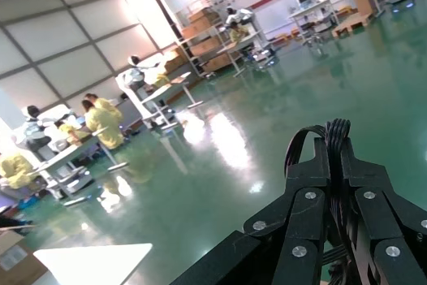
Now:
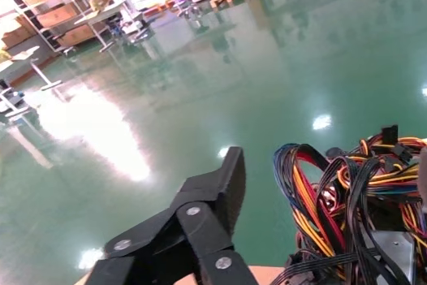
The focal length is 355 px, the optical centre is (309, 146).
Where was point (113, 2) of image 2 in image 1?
[248, 33]
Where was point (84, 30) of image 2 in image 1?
[223, 58]
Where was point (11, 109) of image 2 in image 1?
[166, 123]
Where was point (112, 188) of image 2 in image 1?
[237, 199]
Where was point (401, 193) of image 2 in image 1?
out of view
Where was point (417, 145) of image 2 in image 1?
out of view
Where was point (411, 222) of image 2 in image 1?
out of view
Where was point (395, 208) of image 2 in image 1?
out of view
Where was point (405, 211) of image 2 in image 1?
out of view
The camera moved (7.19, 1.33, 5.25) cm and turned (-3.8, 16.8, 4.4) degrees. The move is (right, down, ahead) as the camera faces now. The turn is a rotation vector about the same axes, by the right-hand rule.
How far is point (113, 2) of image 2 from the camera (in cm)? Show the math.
In image 1: (248, 33)
Lens distortion: small
With the camera's turn undone = (248, 33) rotated by (3.8, -16.8, -4.4) degrees = (117, 3)
Shift in x = 117 - 113 = 4 px, too small to triangulate
Depth ~ 734.2 cm
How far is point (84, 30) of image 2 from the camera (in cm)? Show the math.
In image 1: (223, 58)
Lens distortion: small
With the camera's turn undone = (223, 58) rotated by (3.8, -16.8, -4.4) degrees = (88, 31)
Shift in x = 88 - 84 = 4 px, too small to triangulate
Depth ~ 740.1 cm
